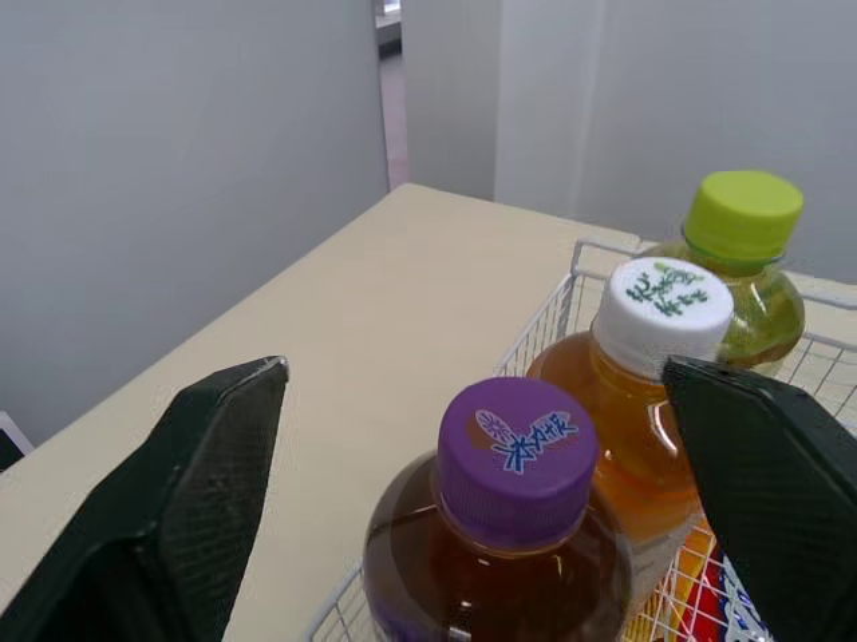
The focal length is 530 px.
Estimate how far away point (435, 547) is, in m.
0.106
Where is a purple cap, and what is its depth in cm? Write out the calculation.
Location: (516, 443)
Endpoints: (505, 552), (525, 377)
Size in pixels = sqrt((525 - 505)^2 + (552 - 377)^2) = 176 px
Physical size ≈ 3.2 cm
Depth = focal length * physical size / size in pixels = 530 * 3.2 / 176 = 9.6 cm
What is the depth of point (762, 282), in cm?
17.1
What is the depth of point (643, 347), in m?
0.125
